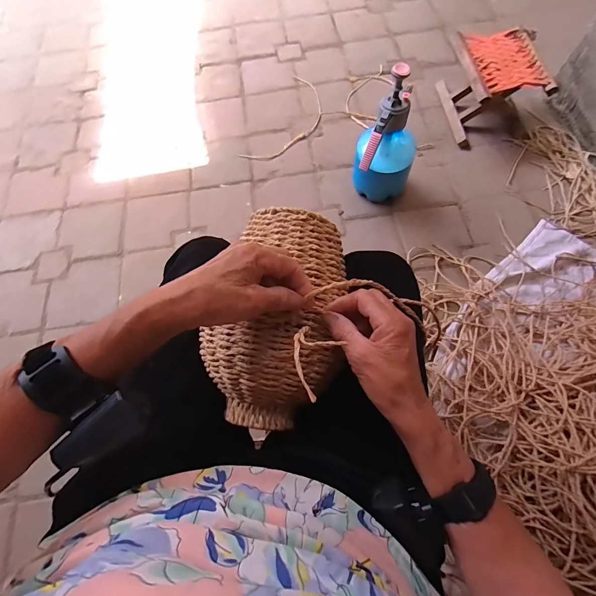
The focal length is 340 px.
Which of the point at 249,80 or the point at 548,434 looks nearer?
the point at 548,434

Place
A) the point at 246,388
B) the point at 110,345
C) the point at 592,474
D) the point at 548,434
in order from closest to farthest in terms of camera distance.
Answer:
the point at 110,345 < the point at 246,388 < the point at 592,474 < the point at 548,434

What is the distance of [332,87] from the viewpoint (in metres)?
1.262

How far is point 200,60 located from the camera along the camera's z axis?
4.428 ft

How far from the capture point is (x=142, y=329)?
9.97 inches

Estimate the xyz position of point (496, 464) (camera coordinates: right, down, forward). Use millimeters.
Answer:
(417, 350, 716)

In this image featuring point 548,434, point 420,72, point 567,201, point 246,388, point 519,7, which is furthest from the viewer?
point 519,7

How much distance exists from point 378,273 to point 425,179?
1.232 feet

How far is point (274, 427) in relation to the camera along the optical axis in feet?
1.211

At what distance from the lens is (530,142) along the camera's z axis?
111.0 cm

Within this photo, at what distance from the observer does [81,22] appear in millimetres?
1566

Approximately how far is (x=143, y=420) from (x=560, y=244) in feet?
3.750

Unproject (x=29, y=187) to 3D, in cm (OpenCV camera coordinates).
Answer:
(-88.9, -36.5, 112.8)

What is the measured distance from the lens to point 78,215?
3.554 ft

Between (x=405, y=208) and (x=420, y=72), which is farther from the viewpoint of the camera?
(x=420, y=72)

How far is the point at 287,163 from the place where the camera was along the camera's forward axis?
1.127 m

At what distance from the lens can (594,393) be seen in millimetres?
725

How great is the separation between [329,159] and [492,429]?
35.44 inches

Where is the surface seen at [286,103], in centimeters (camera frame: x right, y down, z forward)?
(-4.3, -70.3, 123.4)

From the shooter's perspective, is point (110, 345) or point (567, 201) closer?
point (110, 345)

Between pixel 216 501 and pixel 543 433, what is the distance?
0.758 meters

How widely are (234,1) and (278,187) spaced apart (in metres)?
1.071

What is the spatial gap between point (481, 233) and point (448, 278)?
0.196m
